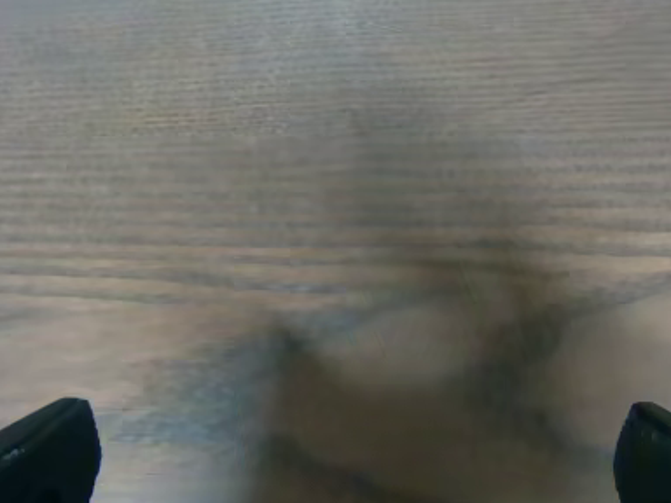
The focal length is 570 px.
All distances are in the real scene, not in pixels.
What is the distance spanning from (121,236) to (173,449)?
80mm

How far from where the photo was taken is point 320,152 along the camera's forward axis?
0.717ft

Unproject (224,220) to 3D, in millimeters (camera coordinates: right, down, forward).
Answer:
(-41, -11, 210)

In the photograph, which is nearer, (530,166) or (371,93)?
(530,166)

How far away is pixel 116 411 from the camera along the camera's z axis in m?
0.186

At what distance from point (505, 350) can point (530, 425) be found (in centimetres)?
2.4

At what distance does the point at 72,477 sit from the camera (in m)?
0.092

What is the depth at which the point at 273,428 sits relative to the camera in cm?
17.9

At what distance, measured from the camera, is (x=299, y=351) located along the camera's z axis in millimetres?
188

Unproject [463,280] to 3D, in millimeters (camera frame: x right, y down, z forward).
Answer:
(44, 10, 192)

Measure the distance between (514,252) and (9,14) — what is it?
0.833ft

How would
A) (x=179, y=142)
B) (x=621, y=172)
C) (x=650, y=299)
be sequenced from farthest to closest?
(x=179, y=142) → (x=621, y=172) → (x=650, y=299)

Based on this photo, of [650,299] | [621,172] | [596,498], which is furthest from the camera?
[621,172]

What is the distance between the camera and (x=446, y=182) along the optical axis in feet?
0.682

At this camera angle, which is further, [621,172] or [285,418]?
[621,172]

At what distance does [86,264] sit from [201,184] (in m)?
0.051

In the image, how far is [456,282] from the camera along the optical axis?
0.192 m

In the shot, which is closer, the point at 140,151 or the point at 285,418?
the point at 285,418

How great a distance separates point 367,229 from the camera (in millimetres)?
203

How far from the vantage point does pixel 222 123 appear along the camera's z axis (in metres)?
0.229

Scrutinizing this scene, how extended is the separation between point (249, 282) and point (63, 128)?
10.9 centimetres

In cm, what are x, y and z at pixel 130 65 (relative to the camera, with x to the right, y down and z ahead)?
(-8.9, -8.1, 24.6)
